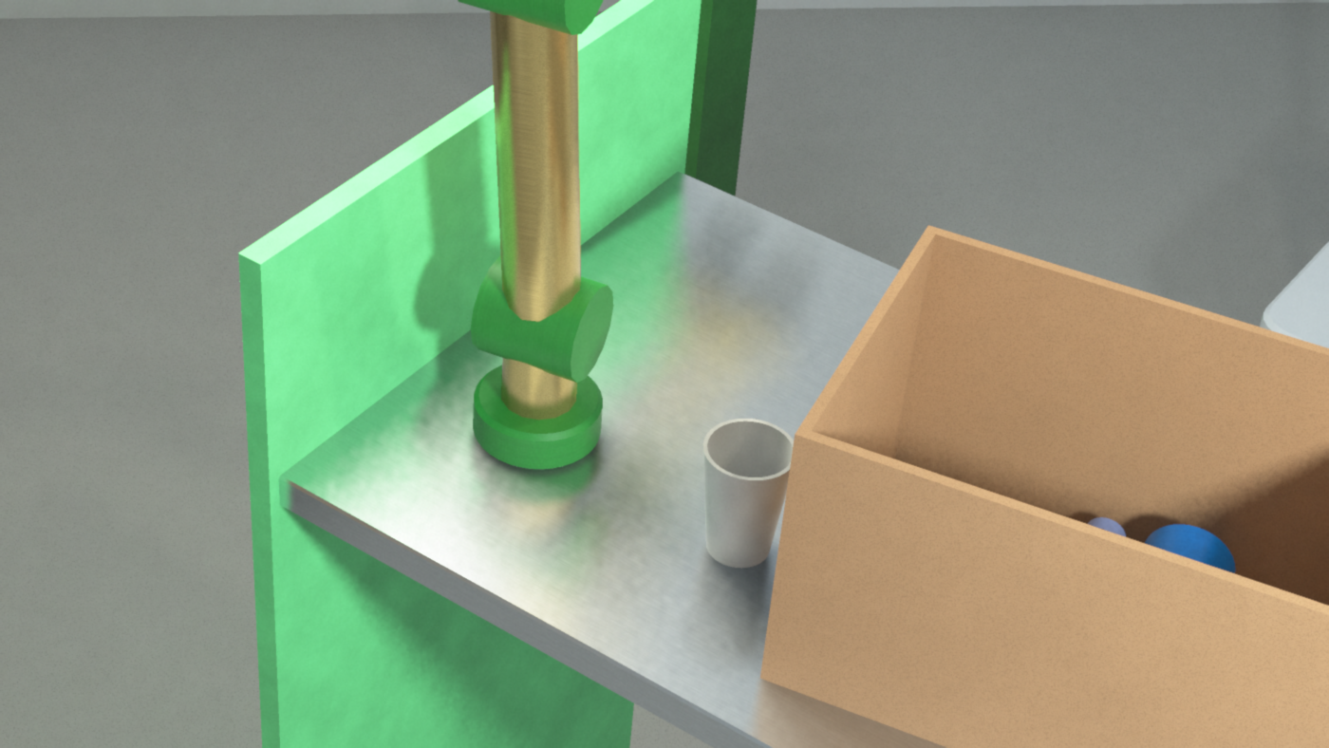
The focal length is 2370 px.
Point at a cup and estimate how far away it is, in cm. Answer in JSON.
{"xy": [744, 489], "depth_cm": 165.3}
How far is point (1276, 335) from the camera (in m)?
1.609
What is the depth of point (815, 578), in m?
1.554
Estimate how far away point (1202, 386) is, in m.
1.652
